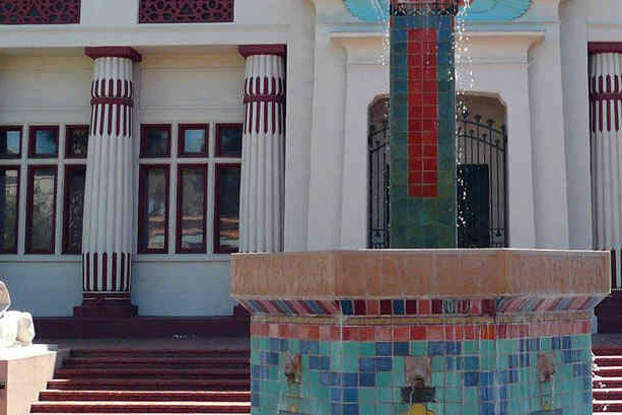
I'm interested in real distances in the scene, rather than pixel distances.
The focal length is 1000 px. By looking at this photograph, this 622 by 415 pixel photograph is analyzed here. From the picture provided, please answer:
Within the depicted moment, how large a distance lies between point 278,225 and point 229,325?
87.0 inches

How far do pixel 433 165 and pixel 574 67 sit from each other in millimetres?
11507

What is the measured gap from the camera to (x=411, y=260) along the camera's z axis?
6.73 m

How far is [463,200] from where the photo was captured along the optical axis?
66.0 feet

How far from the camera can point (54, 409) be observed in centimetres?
1525

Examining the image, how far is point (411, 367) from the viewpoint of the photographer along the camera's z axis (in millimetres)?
6713

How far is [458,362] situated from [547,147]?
43.9 feet

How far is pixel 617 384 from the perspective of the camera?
1454 cm

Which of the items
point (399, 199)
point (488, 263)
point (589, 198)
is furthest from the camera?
point (589, 198)

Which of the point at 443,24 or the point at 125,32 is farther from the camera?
the point at 125,32

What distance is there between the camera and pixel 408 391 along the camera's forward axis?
6.70 metres

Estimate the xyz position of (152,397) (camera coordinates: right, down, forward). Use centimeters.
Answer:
(-230, 279, 1539)

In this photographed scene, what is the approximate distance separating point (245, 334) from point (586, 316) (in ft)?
44.5

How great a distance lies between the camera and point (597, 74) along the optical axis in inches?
785

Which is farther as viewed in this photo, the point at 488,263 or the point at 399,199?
the point at 399,199

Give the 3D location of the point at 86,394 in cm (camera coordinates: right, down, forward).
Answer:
(-327, 275, 1554)

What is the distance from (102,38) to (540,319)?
16.1 meters

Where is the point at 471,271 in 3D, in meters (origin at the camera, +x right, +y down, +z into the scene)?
(1.08, 0.43, 6.69)

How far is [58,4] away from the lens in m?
21.7

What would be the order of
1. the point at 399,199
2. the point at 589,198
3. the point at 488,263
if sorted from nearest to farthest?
1. the point at 488,263
2. the point at 399,199
3. the point at 589,198

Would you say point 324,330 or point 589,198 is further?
point 589,198

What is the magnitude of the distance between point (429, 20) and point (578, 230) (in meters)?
10.9

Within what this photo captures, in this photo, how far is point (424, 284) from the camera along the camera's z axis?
671 cm
